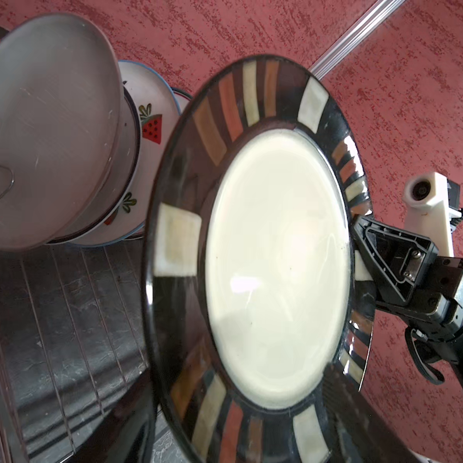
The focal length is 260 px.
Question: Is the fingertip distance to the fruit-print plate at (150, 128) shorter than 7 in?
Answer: No.

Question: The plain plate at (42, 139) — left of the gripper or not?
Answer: Yes.

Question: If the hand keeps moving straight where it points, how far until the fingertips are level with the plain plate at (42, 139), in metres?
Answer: Something like 0.186 m.

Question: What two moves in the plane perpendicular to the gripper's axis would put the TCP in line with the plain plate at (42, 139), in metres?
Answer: Shift 0.177 m left and 0.051 m up.

